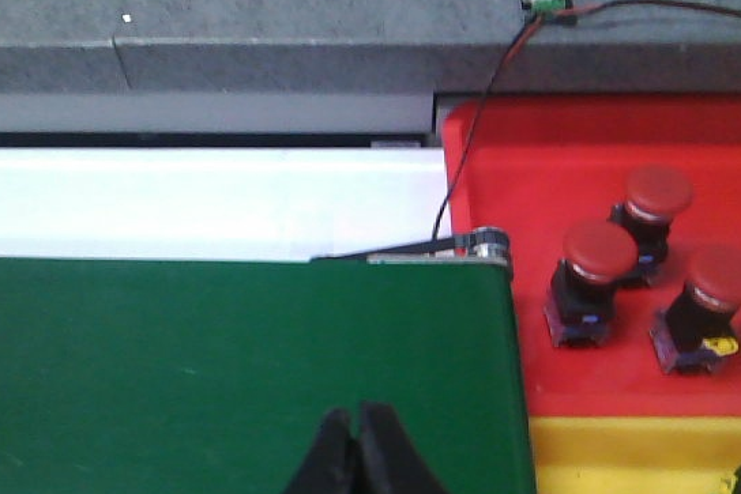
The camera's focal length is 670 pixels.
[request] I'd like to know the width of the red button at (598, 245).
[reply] Roughly 3.8cm.
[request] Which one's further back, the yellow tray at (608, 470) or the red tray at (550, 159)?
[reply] The red tray.
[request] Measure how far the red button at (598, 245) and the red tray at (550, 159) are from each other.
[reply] Roughly 16.9cm.
